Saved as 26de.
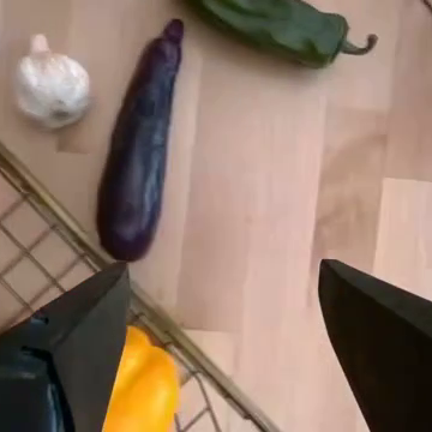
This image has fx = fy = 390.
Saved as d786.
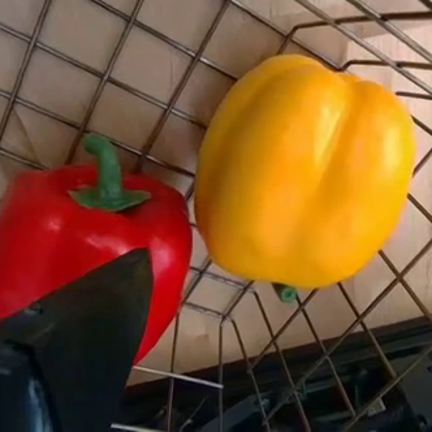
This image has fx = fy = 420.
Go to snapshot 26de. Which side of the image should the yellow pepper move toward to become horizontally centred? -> right
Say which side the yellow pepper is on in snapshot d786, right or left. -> right
